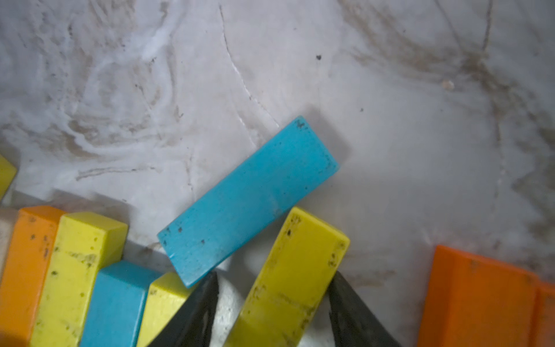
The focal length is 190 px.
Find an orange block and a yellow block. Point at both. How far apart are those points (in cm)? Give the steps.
Orange block: pixel (486, 300), depth: about 7.7 cm
Yellow block: pixel (294, 271), depth: about 8.3 cm
Difference across the image: about 7.6 cm
Depth difference = 8.3 - 7.7 = 0.6 cm
Straight-line distance = sqrt(difference across the image^2 + depth difference^2) = sqrt(7.6^2 + 0.6^2) = 7.6 cm
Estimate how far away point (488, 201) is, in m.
0.090
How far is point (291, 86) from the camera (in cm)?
10.5
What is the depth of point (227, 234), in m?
0.092
